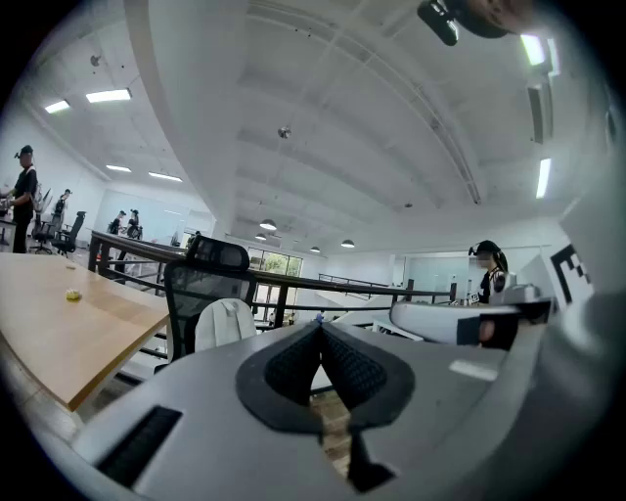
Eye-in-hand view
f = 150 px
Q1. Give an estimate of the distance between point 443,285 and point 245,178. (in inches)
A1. roughly 310.4 inches

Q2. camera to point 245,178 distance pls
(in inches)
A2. About 158.1 inches from the camera.

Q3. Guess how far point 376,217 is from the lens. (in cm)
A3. 553.9 centimeters.

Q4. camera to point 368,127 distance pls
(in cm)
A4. Roughly 215.7 centimeters.

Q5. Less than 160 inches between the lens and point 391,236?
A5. Nope.

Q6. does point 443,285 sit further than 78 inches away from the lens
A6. Yep.

